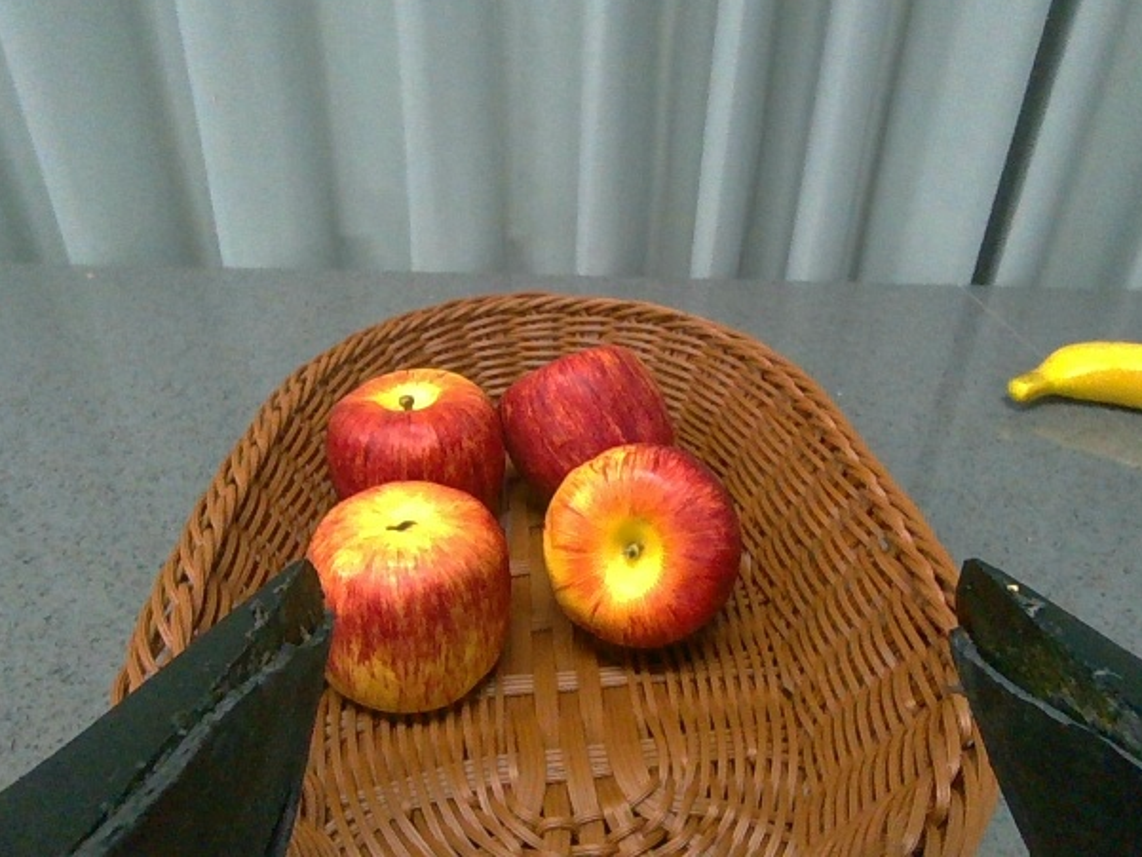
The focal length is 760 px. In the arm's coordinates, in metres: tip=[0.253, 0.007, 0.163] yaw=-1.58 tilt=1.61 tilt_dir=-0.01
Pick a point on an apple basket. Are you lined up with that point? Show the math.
Apple basket: pixel (806, 728)
Going straight down, the gripper lands: below the image
Offset right in the image ≈ 0.074 m
Offset up in the image ≈ 0.089 m
Image right, in the arm's axes = (cos(yaw), sin(yaw)) = (cos(-1.58), sin(-1.58)) = (-0.009, -1.000)
Image up, in the arm's axes = (-sin(yaw), cos(yaw)) = (1.000, -0.009)
Move = offset right × image right + offset up × image up = 0.074 × (-0.009, -1.000) + 0.089 × (1.000, -0.009) = (0.088, -0.075) m
Target = tip + move = (0.253, 0.007) + (0.088, -0.075) = (0.341, -0.068) m
Length of the move = √(0.088² + (-0.075)²) = 0.116 m
Lined up (within 0.02 m)? 0.116 ≥ 0.02, so no
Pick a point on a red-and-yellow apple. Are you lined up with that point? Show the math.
Red-and-yellow apple: pixel (413, 424)
Going straight down, the gripper lands: below the image
Offset right in the image ≈ -0.062 m
Offset up in the image ≈ 0.172 m
Image right, in the arm's axes = (cos(yaw), sin(yaw)) = (cos(-1.58), sin(-1.58)) = (-0.009, -1.000)
Image up, in the arm's axes = (-sin(yaw), cos(yaw)) = (1.000, -0.009)
Move = offset right × image right + offset up × image up = -0.062 × (-0.009, -1.000) + 0.172 × (1.000, -0.009) = (0.173, 0.060) m
Target = tip + move = (0.253, 0.007) + (0.173, 0.060) = (0.426, 0.067) m
Length of the move = √(0.173² + 0.060²) = 0.183 m
Lined up (within 0.02 m)? 0.183 ≥ 0.02, so no
